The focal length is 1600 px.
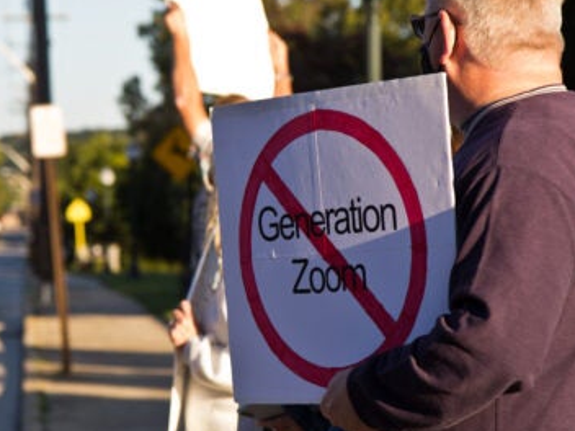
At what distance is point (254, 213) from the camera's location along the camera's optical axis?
3.01 metres

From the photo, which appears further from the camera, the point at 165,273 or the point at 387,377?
the point at 165,273

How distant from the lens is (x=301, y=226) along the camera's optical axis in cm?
291

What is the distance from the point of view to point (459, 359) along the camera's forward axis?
2.52m

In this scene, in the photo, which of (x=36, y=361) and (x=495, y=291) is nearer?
(x=495, y=291)

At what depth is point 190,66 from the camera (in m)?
4.97

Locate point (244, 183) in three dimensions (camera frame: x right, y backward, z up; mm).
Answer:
(-82, -3027, 60)

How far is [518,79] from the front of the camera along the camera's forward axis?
2753 mm

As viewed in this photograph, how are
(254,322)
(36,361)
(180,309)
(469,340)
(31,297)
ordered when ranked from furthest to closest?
(31,297) → (36,361) → (180,309) → (254,322) → (469,340)

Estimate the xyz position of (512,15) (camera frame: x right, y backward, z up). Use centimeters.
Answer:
(38, -274, 34)

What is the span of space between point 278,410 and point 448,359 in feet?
3.06

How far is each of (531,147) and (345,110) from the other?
0.41m

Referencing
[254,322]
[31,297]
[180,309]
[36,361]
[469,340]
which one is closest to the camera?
[469,340]

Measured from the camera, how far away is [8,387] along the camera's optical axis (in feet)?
52.7

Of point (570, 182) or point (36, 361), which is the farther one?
point (36, 361)

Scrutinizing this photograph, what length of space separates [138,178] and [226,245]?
48.0 metres

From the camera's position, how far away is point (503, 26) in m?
2.74

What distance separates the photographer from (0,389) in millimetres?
15876

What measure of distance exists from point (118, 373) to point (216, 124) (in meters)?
13.5

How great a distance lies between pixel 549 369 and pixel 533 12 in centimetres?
61

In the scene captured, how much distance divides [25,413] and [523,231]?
10.9 m

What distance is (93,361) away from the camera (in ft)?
58.1

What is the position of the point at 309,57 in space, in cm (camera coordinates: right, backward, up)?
(48, -3548, 347)
